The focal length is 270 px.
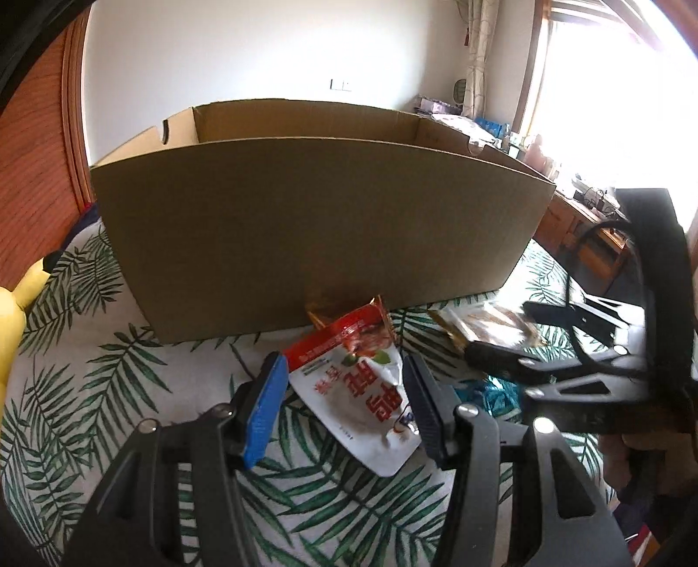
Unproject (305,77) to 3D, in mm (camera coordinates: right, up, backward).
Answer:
(-281, 1448, -1399)

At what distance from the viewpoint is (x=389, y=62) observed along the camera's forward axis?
1.451m

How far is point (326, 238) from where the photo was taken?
130 millimetres

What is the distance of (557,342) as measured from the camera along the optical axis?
0.660 feet

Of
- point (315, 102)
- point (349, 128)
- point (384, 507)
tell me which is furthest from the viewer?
point (349, 128)

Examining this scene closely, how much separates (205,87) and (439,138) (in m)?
1.782

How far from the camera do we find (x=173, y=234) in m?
0.099

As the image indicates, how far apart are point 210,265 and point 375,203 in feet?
0.279

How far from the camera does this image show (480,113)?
4.904ft

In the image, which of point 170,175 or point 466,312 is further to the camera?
point 466,312

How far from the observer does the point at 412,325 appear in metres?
0.195

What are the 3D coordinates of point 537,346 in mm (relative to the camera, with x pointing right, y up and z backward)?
(156, -46, -175)

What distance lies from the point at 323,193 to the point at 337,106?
0.246 m

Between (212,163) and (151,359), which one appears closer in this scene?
(212,163)

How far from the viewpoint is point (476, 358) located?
148 millimetres

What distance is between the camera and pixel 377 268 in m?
0.158

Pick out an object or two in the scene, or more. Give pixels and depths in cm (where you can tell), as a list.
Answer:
- big open cardboard box (314, 227): 12.3 cm
- yellow plush toy (18, 305)

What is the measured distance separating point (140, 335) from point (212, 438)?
0.139 meters
